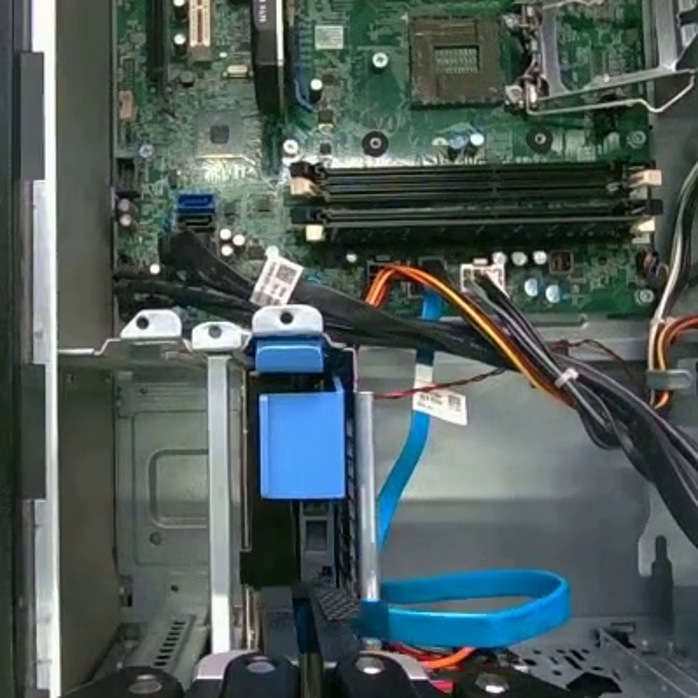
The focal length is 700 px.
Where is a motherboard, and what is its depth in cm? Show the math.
Position in the image: (342, 105)
Endpoints: (116, 121), (651, 121)
Span in pixels = 651 - 116 = 535 px
Physical span ≈ 24.3 cm
Depth = focal length * physical span / span in pixels = 700 * 24.3 / 535 = 31.8 cm
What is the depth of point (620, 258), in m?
0.310
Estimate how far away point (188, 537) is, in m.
0.324
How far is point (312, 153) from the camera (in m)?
0.317
